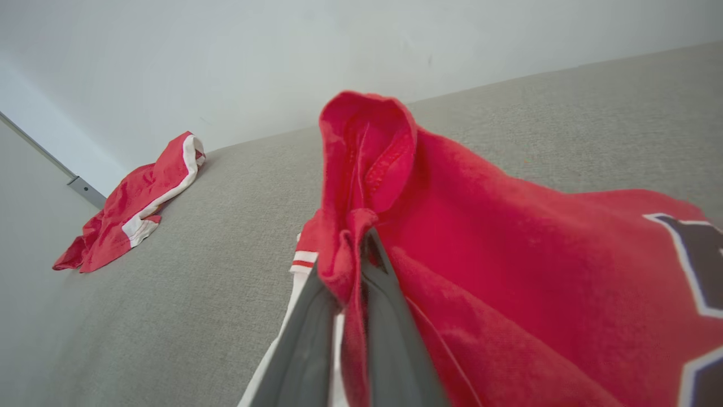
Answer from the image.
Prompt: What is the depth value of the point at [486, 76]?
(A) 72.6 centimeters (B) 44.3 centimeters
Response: B

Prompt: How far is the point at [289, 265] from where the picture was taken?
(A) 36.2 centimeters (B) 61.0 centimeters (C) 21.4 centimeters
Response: C

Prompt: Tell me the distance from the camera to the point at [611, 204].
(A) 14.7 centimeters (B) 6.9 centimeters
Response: A

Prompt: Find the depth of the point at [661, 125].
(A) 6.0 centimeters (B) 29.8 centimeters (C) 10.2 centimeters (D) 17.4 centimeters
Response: D

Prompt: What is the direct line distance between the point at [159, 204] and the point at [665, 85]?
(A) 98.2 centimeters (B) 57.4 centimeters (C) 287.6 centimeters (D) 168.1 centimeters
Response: B

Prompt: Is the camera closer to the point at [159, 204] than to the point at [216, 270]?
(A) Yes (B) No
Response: B

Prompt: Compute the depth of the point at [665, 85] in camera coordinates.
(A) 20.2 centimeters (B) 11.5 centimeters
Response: A

